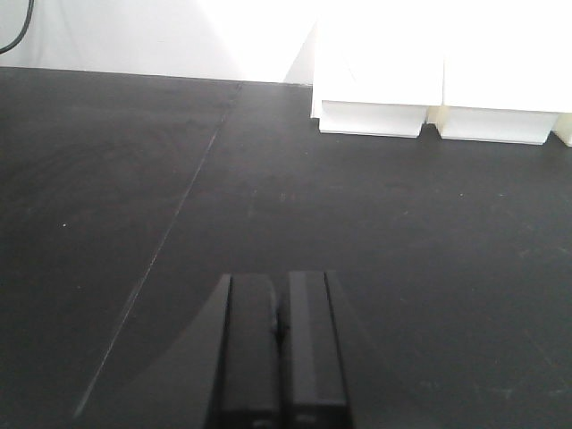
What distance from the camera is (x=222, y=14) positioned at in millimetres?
723

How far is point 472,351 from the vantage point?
0.960 ft

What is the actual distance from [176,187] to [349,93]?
0.240 m

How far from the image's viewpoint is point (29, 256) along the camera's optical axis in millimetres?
359

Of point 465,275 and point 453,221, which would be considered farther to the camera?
point 453,221

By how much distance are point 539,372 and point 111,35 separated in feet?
2.466

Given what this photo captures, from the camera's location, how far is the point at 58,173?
472mm

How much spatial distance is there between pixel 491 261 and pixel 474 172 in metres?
0.159

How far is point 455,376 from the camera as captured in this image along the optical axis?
0.276 m

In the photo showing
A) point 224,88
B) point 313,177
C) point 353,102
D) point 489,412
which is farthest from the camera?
point 224,88

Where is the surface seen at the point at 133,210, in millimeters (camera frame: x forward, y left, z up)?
(419, 136, -16)

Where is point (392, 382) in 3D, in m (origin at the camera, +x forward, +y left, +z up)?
(0.072, -0.019, -0.031)

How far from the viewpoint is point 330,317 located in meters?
0.092

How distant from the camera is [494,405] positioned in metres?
0.261

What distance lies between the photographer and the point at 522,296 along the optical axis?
1.113 feet

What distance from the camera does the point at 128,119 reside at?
0.604 m

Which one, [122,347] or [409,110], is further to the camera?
[409,110]

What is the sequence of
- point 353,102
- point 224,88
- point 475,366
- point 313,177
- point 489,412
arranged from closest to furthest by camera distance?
point 489,412
point 475,366
point 313,177
point 353,102
point 224,88

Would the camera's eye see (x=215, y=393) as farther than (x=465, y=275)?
No

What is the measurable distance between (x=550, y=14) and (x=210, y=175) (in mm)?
582

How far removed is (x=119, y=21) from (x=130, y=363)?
629 mm

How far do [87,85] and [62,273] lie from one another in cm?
45.8

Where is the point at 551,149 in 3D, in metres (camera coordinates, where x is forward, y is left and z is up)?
(0.560, -0.344, 0.055)
